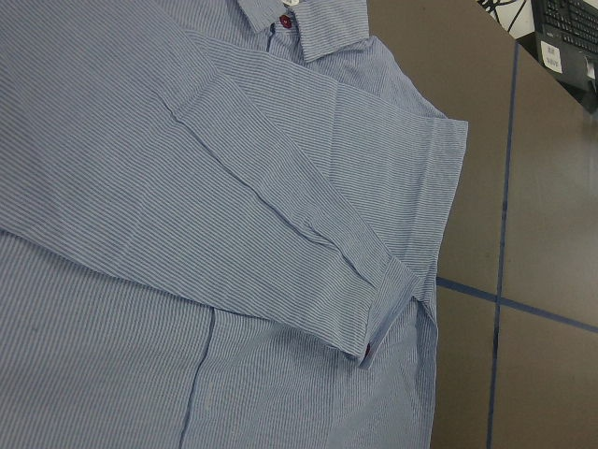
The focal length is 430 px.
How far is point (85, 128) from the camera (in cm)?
28.2
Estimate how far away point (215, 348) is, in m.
0.322
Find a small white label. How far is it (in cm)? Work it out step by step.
Location: (551, 53)
Edges: (549, 44), (553, 71)
Size in the image = √((553 - 549)² + (71 - 44)²) = 27 px
Real size ≈ 5.2 cm
Distance = focal length × real size / size in the image = 430 × 5.2 / 27 = 82.8 cm
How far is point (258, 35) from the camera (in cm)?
37.5
